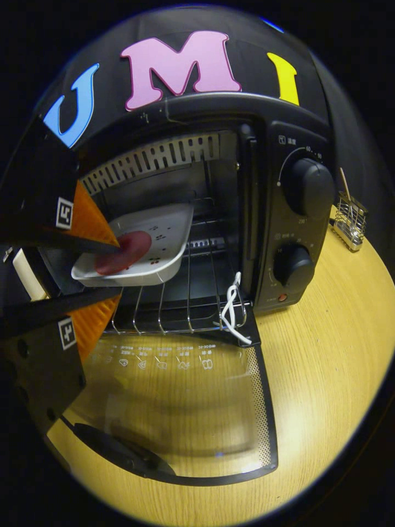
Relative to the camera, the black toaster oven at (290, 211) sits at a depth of 0.10 m.
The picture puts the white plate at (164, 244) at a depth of 0.17 m.
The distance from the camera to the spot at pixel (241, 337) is 0.11 m.
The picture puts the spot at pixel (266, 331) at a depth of 0.17 m.
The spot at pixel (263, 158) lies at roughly 0.08 m from the camera.
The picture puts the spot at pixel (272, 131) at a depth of 0.07 m.
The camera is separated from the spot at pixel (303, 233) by 0.10 m.
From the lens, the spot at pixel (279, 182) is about 0.08 m away.
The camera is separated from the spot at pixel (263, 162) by 0.08 m.
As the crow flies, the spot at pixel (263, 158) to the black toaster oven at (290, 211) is 0.04 m.
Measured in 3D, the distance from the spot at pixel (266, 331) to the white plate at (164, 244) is 0.15 m.
